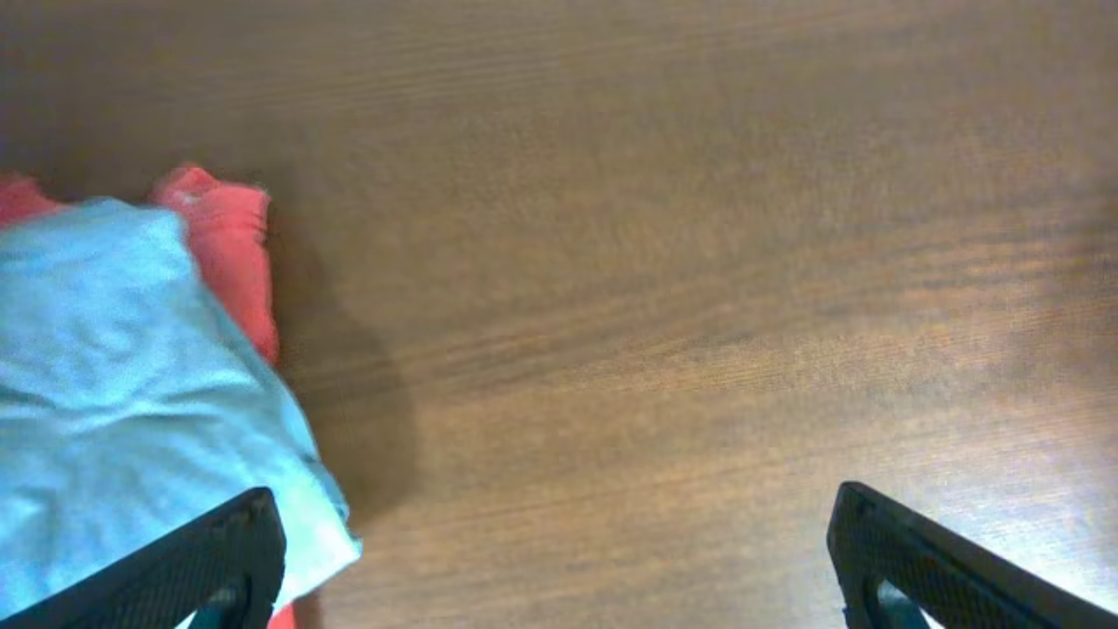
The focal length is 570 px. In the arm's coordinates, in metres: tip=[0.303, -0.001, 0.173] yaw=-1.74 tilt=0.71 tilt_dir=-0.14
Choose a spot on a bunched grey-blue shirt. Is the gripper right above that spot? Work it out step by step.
Bunched grey-blue shirt: at (123, 402)
Spot straight below the gripper: (569, 483)
Gap right in the image ≈ -0.181 m
Gap up in the image ≈ 0.031 m
Image right, in the arm's axes = (cos(yaw), sin(yaw)) = (cos(-1.74), sin(-1.74)) = (-0.168, -0.986)
Image up, in the arm's axes = (-sin(yaw), cos(yaw)) = (0.986, -0.168)
Move = gap right * image right + gap up * image up = -0.181 * (-0.168, -0.986) + 0.031 * (0.986, -0.168) = (0.061, 0.173) m
Goal = tip + move = (0.303, -0.001) + (0.061, 0.173) = (0.364, 0.172) m
Distance to move = sqrt(0.061^2 + 0.173^2) = 0.183 m
Lined up (within 0.02 m)? 0.183 >= 0.02, so no
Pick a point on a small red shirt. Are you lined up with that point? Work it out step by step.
Small red shirt: at (229, 247)
Spot straight below the gripper: (569, 483)
Gap right in the image ≈ -0.165 m
Gap up in the image ≈ 0.110 m
Image right, in the arm's axes = (cos(yaw), sin(yaw)) = (cos(-1.74), sin(-1.74)) = (-0.168, -0.986)
Image up, in the arm's axes = (-sin(yaw), cos(yaw)) = (0.986, -0.168)
Move = gap right * image right + gap up * image up = -0.165 * (-0.168, -0.986) + 0.110 * (0.986, -0.168) = (0.136, 0.144) m
Goal = tip + move = (0.303, -0.001) + (0.136, 0.144) = (0.439, 0.143) m
Distance to move = sqrt(0.136^2 + 0.144^2) = 0.198 m
Lined up (within 0.02 m)? 0.198 >= 0.02, so no
